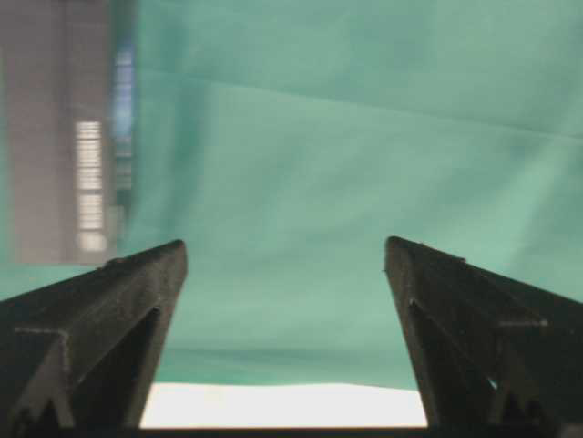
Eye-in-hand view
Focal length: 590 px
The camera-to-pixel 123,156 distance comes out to 33.3 centimetres.
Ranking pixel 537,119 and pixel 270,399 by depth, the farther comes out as pixel 270,399.
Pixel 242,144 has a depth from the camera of 40.8 centimetres.
